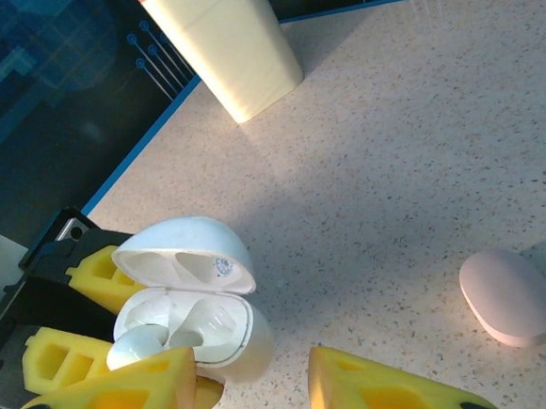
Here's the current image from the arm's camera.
If you compare how far the open case at (216, 329) and the holder at (226, 47) are from the gripper's fingertips, which one is farther?
(A) the open case
(B) the holder
Answer: B
Which one, the pebble-shaped case at (509, 296) or the earbud, is farther from the gripper's fingertips?
(A) the pebble-shaped case
(B) the earbud
Answer: A
